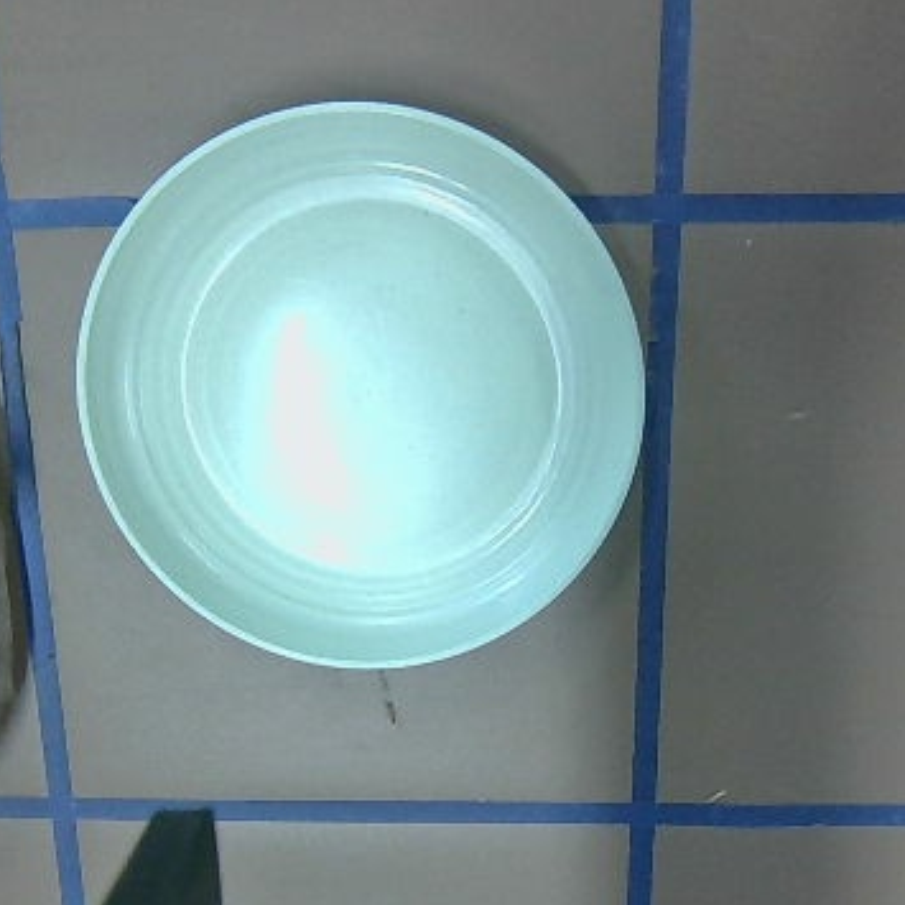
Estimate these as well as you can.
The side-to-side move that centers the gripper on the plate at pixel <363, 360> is 6.4 centimeters left.
